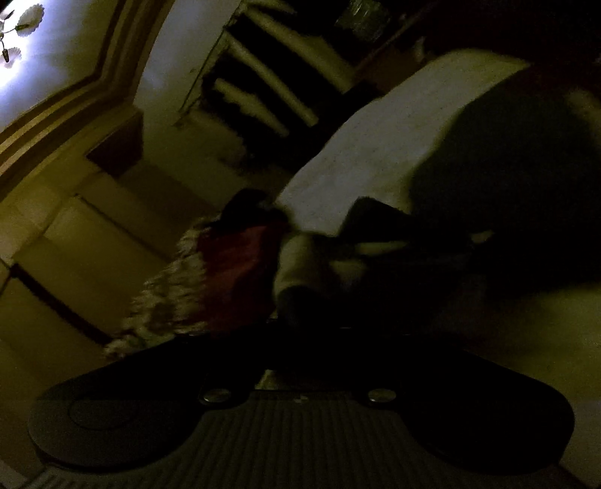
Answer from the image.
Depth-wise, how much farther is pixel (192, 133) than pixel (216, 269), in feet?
4
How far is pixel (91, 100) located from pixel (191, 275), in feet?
8
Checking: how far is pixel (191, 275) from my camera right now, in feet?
2
